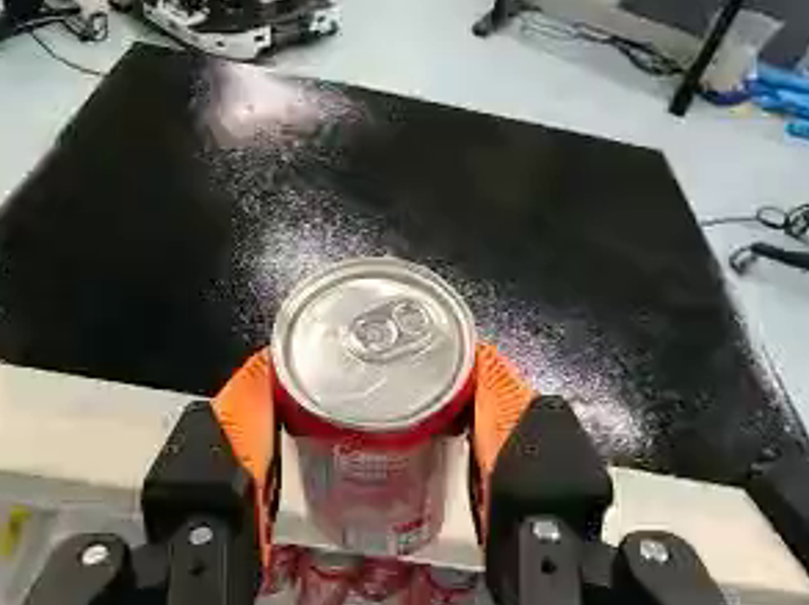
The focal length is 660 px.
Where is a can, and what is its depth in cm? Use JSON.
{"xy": [376, 338], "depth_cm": 19.6}
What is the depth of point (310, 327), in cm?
19.9
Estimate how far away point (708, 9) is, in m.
2.819
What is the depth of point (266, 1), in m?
2.323
